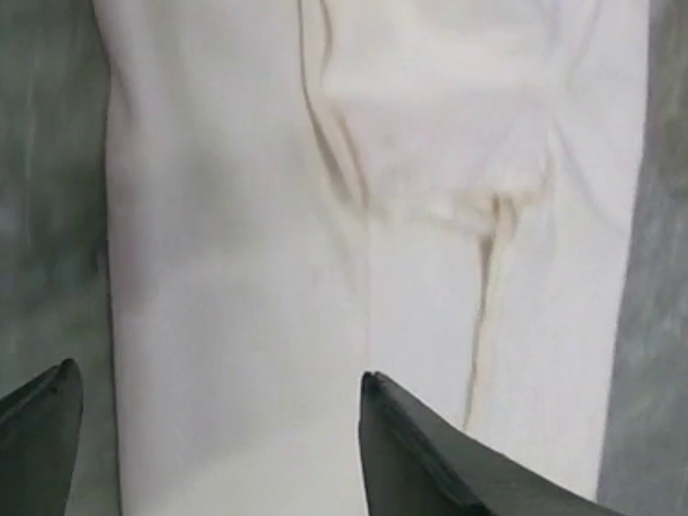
Give the range difference of pixel x=302, y=217 relative to pixel x=561, y=509. I need it in centimeters. Round it. Answer: 16 centimetres
Give the range difference of pixel x=459, y=176 relative to pixel x=47, y=61. I need it in centimeters. Round it. Answer: 11 centimetres
In the actual world, pixel x=459, y=176 is how far from pixel x=184, y=147? I need it in centimeters. Round it. Answer: 12 centimetres
Let me check the distance from pixel x=561, y=509 to pixel x=302, y=217. I need it in centimeters. Round it. Answer: 17 centimetres
